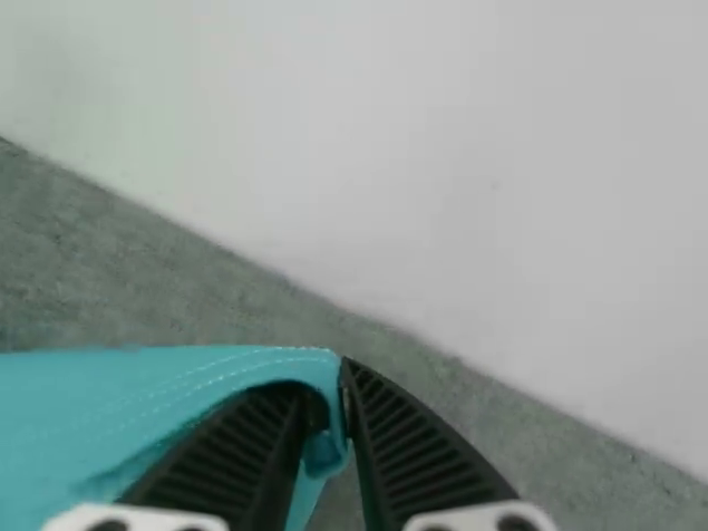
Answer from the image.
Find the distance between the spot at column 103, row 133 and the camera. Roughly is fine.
Roughly 31 centimetres from the viewpoint.
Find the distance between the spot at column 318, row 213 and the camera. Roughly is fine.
Roughly 33 centimetres from the viewpoint.
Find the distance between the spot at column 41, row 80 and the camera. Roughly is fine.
Roughly 29 centimetres from the viewpoint.
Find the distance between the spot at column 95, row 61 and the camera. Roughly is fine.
Roughly 28 centimetres from the viewpoint.
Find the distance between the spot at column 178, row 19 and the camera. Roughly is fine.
Roughly 25 centimetres from the viewpoint.
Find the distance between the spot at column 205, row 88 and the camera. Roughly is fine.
Roughly 28 centimetres from the viewpoint.
